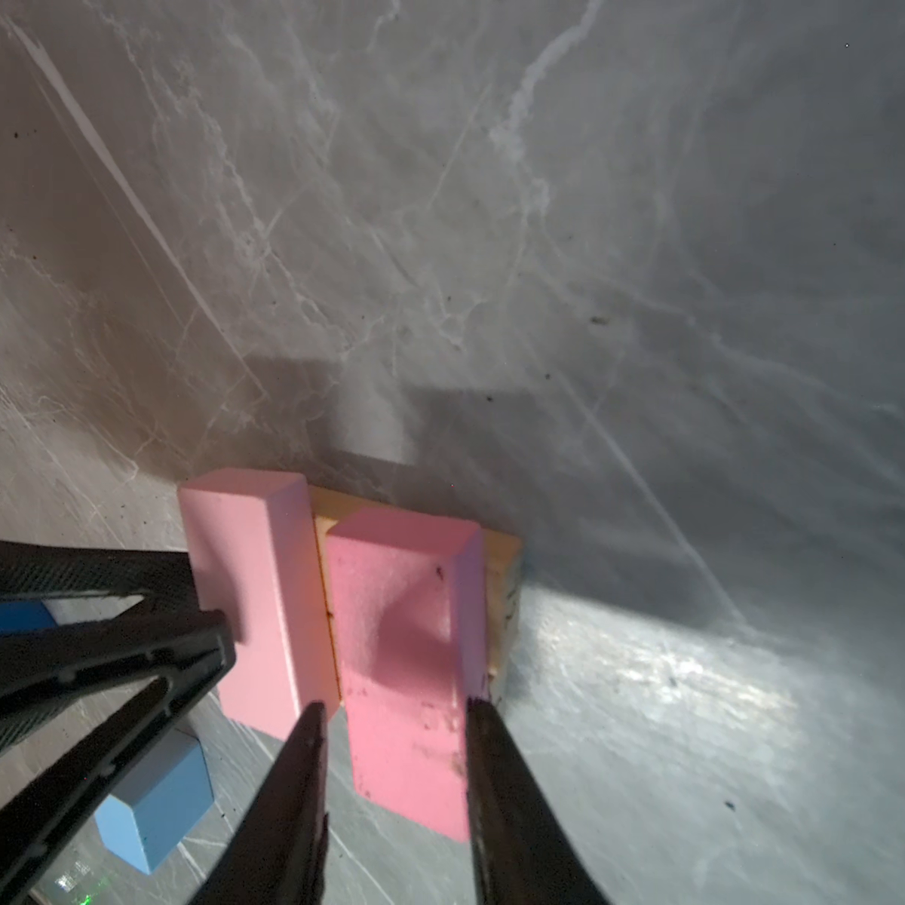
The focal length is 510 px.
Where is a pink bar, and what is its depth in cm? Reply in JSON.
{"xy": [407, 560], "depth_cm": 9.2}
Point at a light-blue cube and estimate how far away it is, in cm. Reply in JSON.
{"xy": [161, 799], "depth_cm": 18.6}
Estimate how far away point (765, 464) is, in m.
0.09
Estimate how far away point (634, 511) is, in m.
0.10
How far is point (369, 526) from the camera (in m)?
0.10
